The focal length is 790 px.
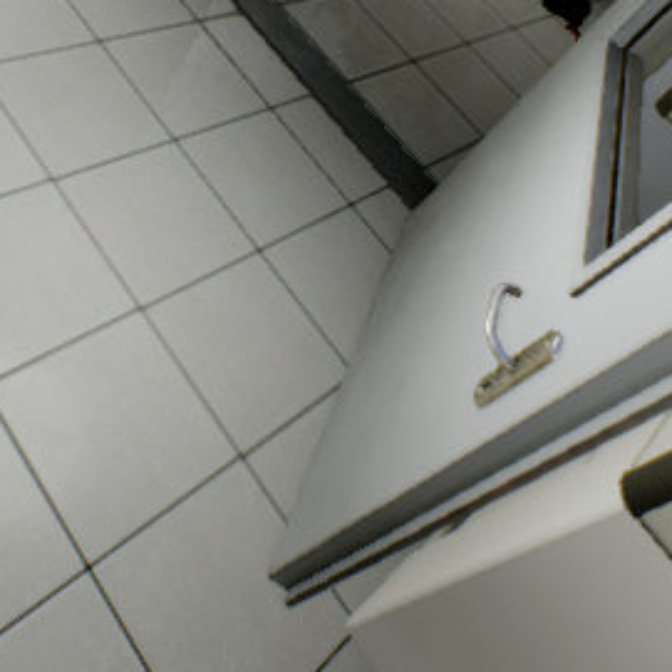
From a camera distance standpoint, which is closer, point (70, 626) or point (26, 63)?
point (70, 626)

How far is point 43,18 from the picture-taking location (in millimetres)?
2619

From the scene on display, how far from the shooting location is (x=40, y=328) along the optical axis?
211 cm

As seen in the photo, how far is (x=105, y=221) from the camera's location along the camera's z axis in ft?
7.76

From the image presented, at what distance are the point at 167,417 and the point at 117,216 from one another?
2.15 ft

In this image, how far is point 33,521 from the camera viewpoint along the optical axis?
1.90 m

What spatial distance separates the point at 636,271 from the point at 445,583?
874mm

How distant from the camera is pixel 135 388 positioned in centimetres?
218

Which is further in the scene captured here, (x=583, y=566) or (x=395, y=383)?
(x=395, y=383)

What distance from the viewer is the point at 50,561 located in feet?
6.19

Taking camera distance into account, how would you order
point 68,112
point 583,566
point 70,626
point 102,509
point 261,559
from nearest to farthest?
point 583,566 < point 70,626 < point 102,509 < point 261,559 < point 68,112

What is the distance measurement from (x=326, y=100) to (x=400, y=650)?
199 cm

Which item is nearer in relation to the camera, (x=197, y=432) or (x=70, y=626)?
(x=70, y=626)

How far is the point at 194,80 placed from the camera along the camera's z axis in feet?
9.38

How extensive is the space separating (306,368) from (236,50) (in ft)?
4.60

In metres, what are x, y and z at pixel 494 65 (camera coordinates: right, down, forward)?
(0.81, -1.41, 4.01)

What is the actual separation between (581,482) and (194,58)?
2.06 metres

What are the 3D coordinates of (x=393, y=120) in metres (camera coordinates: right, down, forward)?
(0.24, -0.94, 3.35)

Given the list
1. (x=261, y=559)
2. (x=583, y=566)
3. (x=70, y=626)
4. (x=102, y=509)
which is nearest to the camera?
(x=583, y=566)

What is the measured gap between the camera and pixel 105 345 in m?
2.19

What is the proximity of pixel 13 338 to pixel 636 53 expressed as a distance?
1785 mm

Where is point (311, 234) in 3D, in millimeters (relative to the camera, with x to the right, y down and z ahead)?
(-95, -372, 2785)

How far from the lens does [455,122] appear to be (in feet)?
11.7
